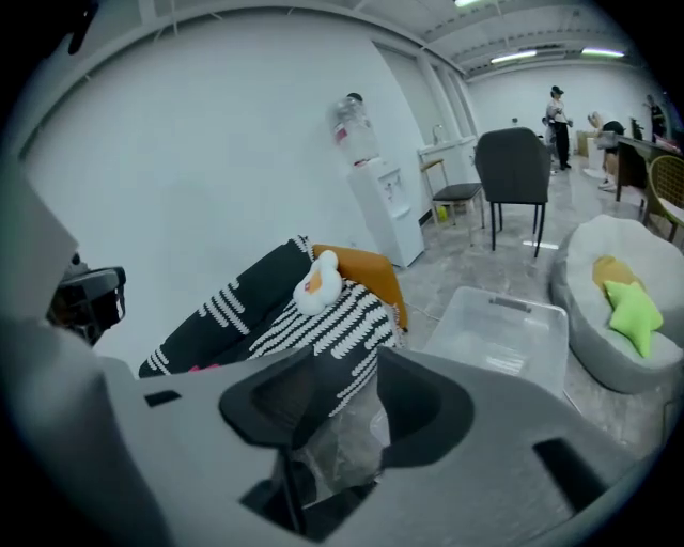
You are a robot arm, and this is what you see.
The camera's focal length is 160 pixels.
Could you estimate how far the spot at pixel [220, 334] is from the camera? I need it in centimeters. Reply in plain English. It's roughly 78.0 cm from the lens.
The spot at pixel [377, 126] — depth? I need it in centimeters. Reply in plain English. It's roughly 119.0 cm from the lens.
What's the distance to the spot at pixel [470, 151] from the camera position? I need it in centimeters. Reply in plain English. 133.1 cm, roughly.
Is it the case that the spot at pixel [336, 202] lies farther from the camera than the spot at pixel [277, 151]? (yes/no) Yes.
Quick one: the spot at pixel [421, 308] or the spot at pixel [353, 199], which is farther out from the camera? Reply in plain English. That would be the spot at pixel [353, 199].
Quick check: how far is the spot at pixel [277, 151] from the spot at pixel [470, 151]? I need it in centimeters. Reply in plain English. I get 206.0 cm.
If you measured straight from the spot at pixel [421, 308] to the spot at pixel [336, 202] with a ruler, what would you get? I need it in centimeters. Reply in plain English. Somewhere around 93.9 cm.
